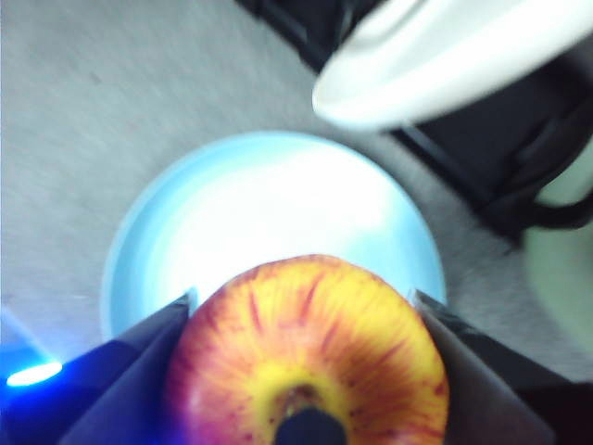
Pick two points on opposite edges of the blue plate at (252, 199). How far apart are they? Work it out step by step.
Actual size ~ 18.3 cm
Opposite edges: (114, 242), (417, 210)
Size in pixels = sqrt((417 - 114)**2 + (242 - 210)**2) = 305 px
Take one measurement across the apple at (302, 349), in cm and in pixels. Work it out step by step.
Actual size ~ 5.9 cm
Opposite edges: (175, 349), (436, 349)
Size in pixels = 436 - 175 = 261 px
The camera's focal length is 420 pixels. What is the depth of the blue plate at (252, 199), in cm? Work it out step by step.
Depth = focal length * actual size / size in pixels = 420 * 18.3 / 305 = 25.2 cm
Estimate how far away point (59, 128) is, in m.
0.281
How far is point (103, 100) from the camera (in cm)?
28.2
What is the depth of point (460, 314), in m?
0.267
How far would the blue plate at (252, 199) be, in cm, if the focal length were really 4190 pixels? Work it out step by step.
Depth = focal length * actual size / size in pixels = 4190 * 18.3 / 305 = 251.4 cm
